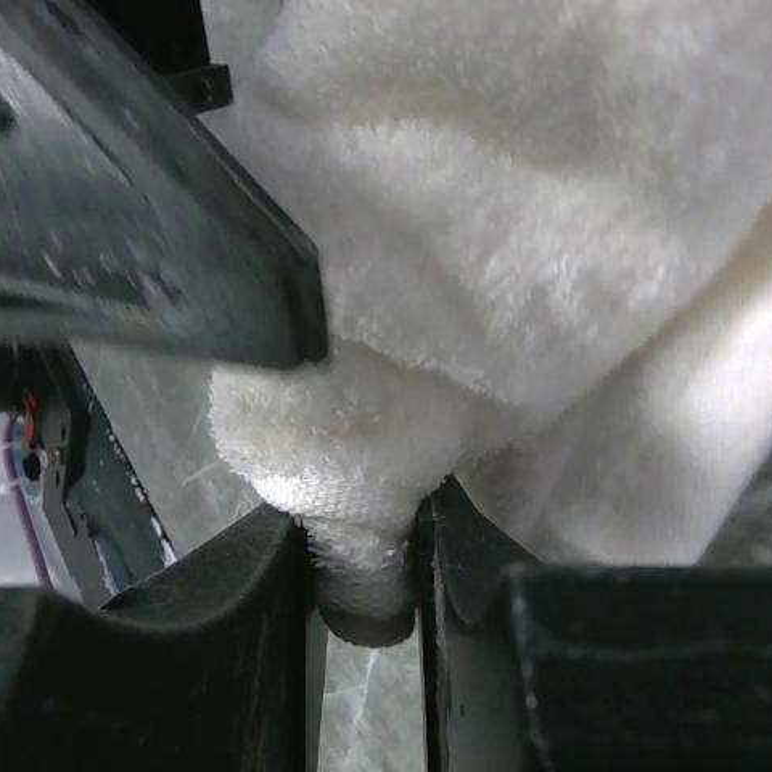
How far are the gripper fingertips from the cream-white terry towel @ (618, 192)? About 7.5 centimeters.
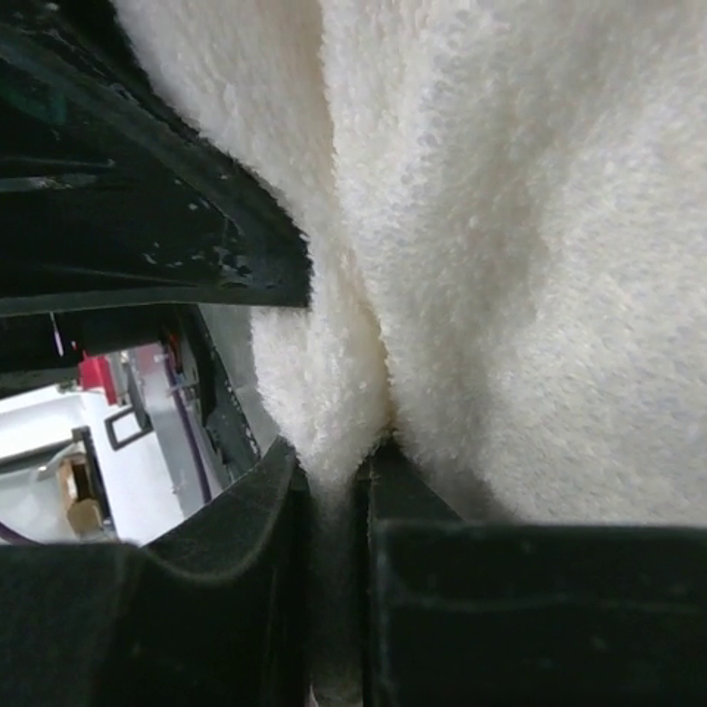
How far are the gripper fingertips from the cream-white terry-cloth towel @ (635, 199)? About 9.8 centimeters.
